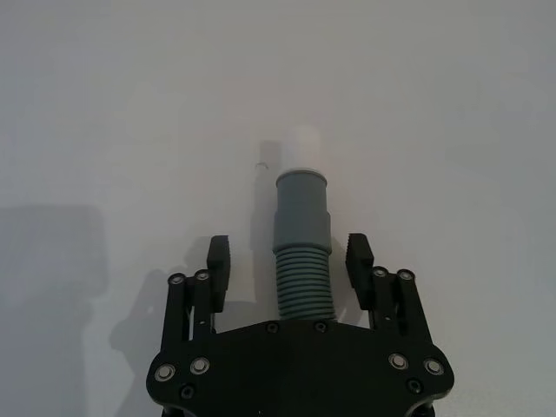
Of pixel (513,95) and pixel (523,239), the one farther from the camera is pixel (513,95).
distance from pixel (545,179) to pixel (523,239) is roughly forty-eight millimetres
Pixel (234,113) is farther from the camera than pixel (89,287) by forty-eight millimetres.
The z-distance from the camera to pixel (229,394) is ninety-two millimetres.
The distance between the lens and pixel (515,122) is two hundred twenty-six millimetres.
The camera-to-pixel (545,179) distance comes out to two hundred nine millimetres.
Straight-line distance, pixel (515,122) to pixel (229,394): two hundred forty-three millimetres.
